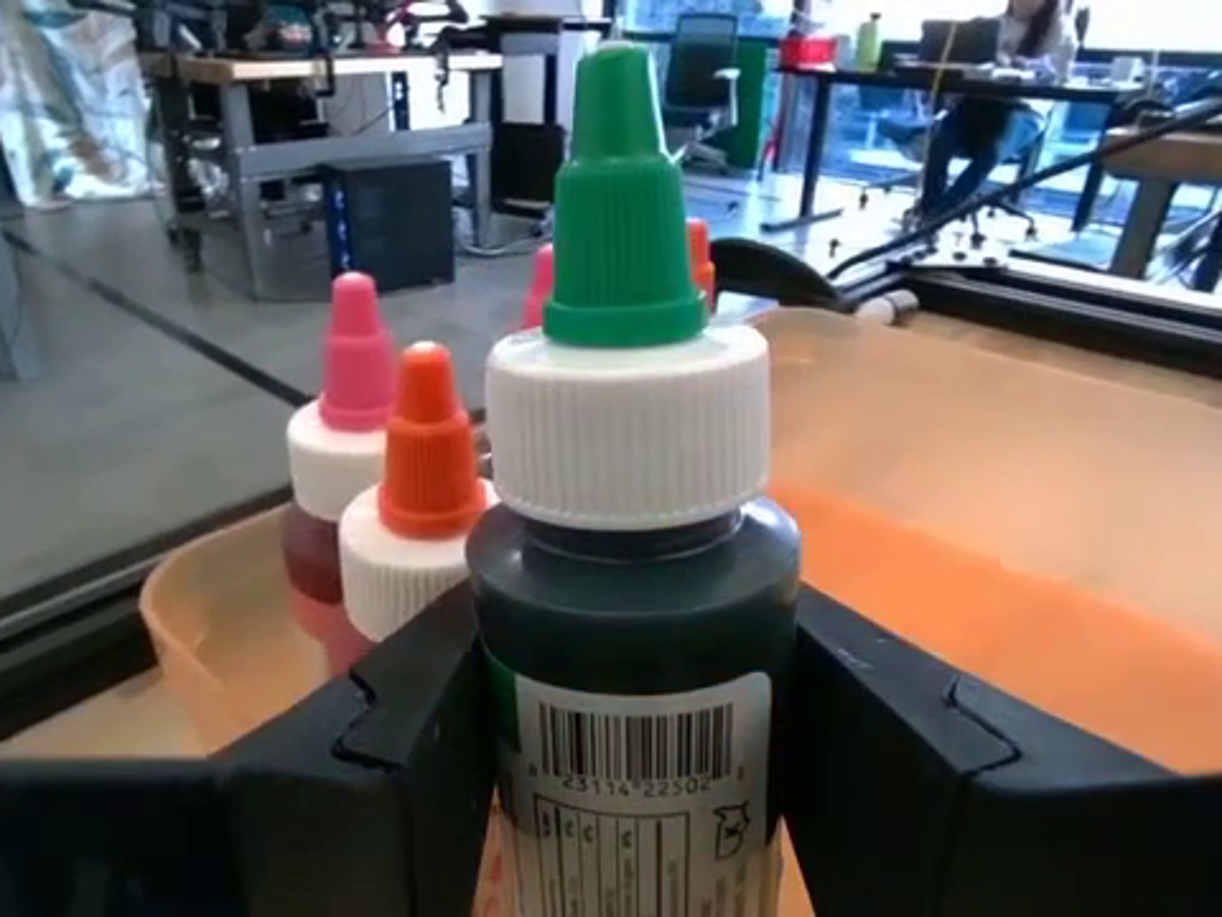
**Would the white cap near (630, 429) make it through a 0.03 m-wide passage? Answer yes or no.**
yes

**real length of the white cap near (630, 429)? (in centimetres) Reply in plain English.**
From one end to the other, the white cap near (630, 429) is roughly 2.6 cm.

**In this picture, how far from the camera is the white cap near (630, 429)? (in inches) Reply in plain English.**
The white cap near (630, 429) is at a depth of 2.7 in.

